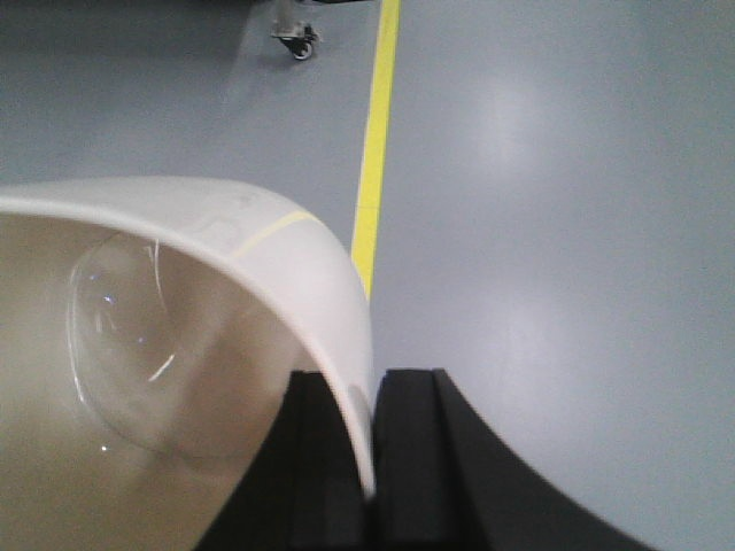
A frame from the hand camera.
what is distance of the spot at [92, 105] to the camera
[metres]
Its depth is about 1.628 m.
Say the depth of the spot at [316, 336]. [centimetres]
Depth: 11.3 cm.
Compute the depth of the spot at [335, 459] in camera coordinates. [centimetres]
Roughly 9.4 cm.
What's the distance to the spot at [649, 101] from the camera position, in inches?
Approximately 62.5 in.
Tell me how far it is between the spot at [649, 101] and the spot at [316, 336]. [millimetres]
approx 1733 mm
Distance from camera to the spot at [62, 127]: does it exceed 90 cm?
Yes
